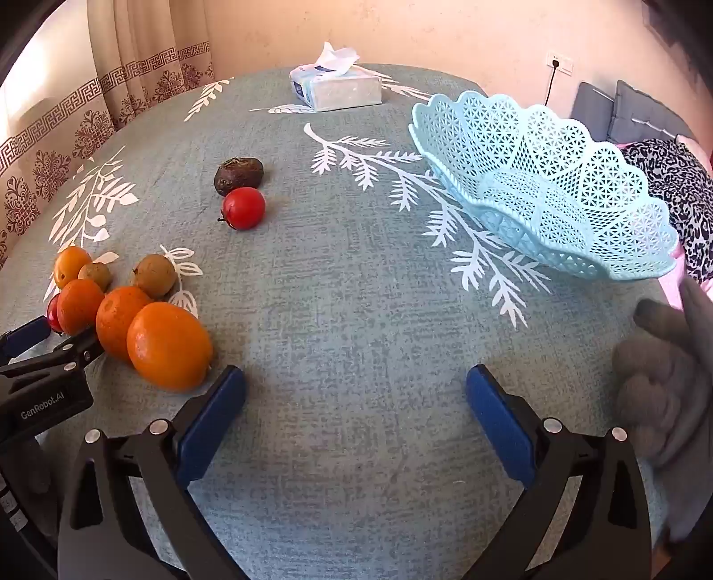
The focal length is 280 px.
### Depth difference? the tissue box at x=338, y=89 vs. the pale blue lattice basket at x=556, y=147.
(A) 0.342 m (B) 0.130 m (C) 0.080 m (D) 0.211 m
(C)

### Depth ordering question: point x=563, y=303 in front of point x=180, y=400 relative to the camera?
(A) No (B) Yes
(A)

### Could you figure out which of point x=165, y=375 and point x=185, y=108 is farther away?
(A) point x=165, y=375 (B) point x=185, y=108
(B)

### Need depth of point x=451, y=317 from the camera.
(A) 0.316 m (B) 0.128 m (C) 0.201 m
(B)

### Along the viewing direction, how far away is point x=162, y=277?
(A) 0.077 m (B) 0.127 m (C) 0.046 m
(B)

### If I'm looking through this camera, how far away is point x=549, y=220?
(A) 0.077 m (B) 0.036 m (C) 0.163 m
(C)

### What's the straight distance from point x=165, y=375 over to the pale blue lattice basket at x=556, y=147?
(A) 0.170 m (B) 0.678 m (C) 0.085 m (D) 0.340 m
(D)

